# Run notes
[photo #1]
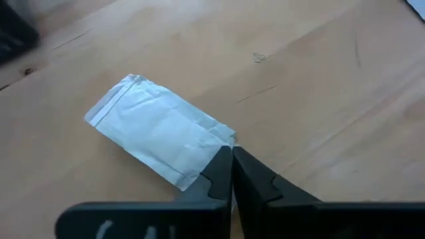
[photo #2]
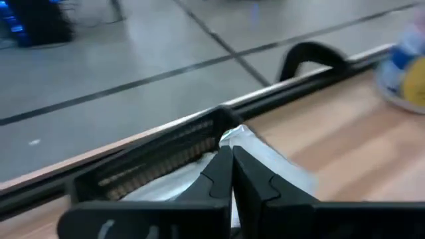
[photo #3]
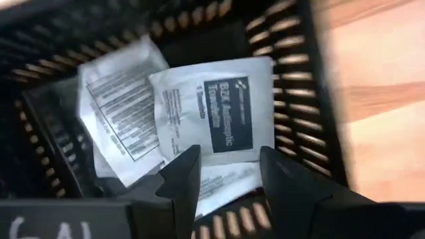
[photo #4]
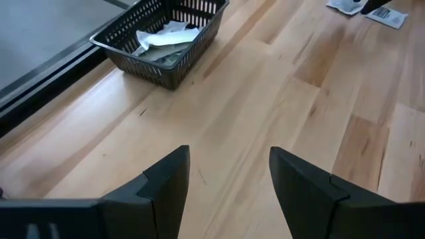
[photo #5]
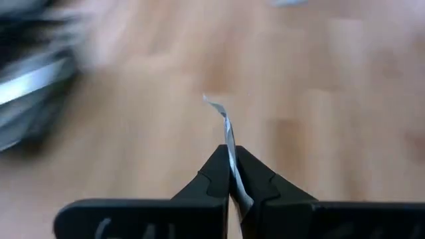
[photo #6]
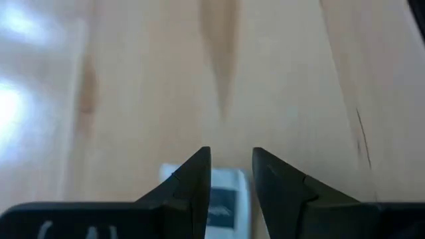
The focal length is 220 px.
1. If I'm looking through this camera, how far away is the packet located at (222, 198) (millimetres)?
120 millimeters
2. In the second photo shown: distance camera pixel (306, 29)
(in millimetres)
2174 millimeters
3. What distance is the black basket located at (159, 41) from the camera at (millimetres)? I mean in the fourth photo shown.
275 millimeters
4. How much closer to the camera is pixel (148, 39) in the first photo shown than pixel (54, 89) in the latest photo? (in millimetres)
34 millimeters
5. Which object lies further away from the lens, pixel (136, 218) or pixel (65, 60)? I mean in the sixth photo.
pixel (65, 60)
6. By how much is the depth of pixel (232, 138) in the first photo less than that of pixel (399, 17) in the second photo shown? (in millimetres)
2304 millimeters
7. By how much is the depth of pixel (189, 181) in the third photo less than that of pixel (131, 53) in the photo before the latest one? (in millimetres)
193 millimeters
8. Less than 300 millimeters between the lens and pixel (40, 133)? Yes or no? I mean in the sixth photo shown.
yes
